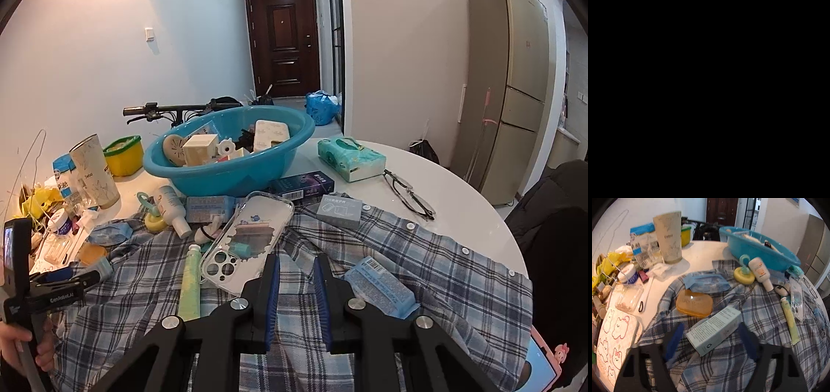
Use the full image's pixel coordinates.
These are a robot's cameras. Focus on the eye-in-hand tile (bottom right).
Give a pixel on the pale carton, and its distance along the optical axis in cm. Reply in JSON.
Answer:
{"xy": [715, 331], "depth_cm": 10.0}

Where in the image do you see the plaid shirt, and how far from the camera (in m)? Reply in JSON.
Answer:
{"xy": [722, 366], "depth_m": 0.099}

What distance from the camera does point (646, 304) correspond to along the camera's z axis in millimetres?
164

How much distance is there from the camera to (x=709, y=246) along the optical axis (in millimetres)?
352

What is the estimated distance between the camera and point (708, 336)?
0.320ft

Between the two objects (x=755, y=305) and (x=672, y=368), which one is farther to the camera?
(x=755, y=305)

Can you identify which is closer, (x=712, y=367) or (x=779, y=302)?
(x=712, y=367)

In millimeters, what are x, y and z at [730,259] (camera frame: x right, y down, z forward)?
(60, -122, 264)

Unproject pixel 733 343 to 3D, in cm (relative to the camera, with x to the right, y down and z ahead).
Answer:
(3.5, 6.7, 12.3)

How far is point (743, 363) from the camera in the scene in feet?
0.343

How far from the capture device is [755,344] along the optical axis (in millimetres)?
66

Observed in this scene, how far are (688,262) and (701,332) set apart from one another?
23.2cm

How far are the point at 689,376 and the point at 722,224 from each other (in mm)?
4175

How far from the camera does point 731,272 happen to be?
233 millimetres

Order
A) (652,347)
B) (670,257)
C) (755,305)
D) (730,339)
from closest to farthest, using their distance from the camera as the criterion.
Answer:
(652,347) → (730,339) → (755,305) → (670,257)

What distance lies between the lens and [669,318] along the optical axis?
136 mm

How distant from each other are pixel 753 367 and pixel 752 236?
0.527 m

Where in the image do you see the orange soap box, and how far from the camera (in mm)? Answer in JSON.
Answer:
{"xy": [694, 303], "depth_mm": 147}

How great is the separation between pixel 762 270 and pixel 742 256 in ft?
0.195

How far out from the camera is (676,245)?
21.8 centimetres
